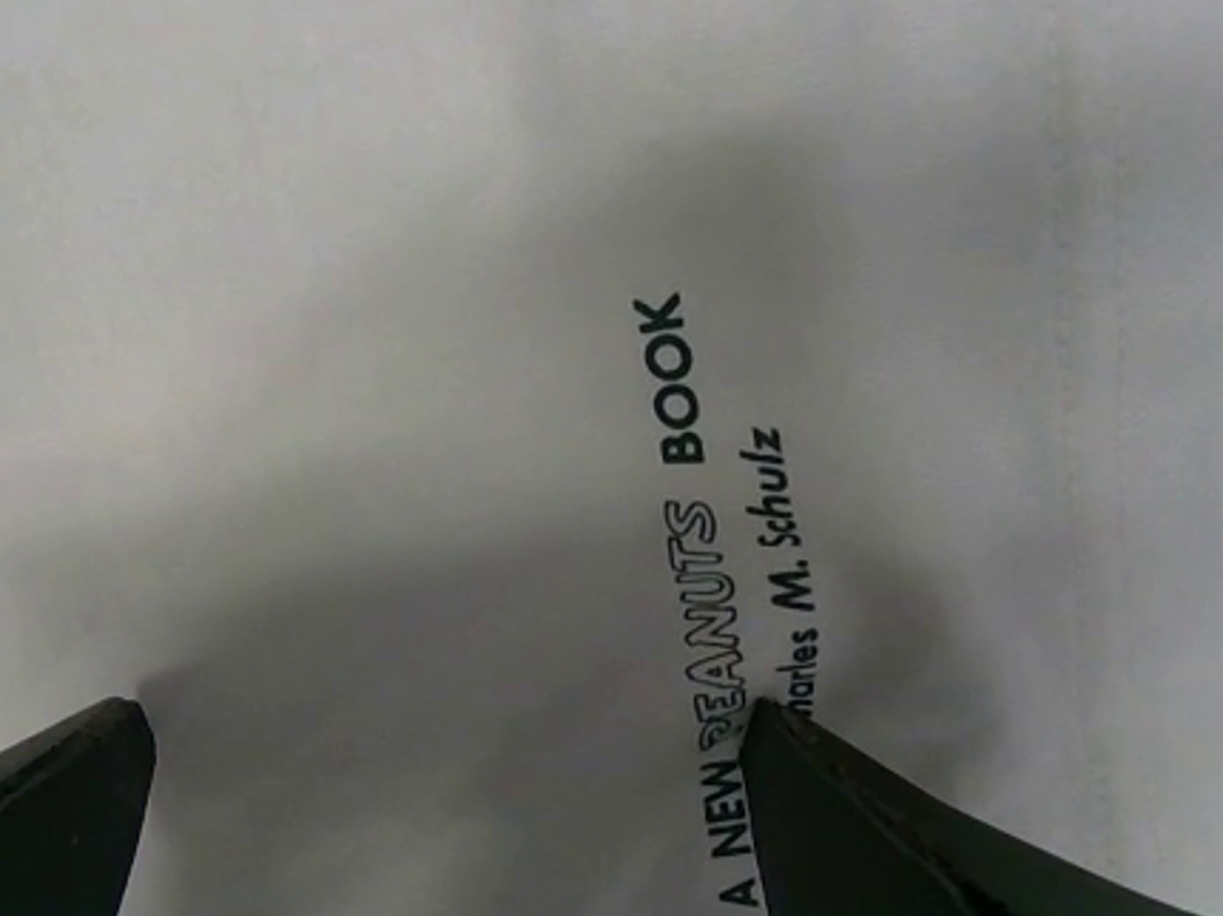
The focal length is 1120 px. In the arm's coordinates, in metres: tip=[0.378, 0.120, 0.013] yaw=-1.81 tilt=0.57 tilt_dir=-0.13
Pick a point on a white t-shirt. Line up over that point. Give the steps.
White t-shirt: pixel (445, 351)
Going straight down, the gripper lands at: (446, 730)
Offset right in the picture ≈ 0.000 m
Offset up in the picture ≈ 0.050 m
Picture right, in the arm's axes = (cos(yaw), sin(yaw)) = (cos(-1.81), sin(-1.81)) = (-0.237, -0.972)
Picture up, in the arm's axes = (-sin(yaw), cos(yaw)) = (0.972, -0.237)
Move = offset right × picture right + offset up × picture up = 0.000 × (-0.237, -0.972) + 0.050 × (0.972, -0.237) = (0.049, -0.012) m
New position = tip + move = (0.378, 0.120) + (0.049, -0.012) = (0.427, 0.108) m
Distance to move = √(0.049² + (-0.012)²) = 0.050 m
Lined up before the move (within 0.02 m)? 0.050 ≥ 0.02, so no
